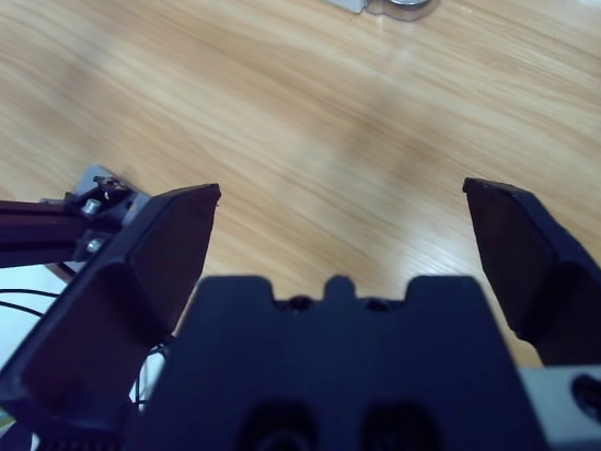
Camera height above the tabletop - 31 cm
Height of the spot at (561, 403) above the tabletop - 26 cm
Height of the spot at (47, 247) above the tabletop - 8 cm
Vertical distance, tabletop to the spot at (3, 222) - 12 cm
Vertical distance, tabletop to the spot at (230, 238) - 0 cm
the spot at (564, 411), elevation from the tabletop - 27 cm
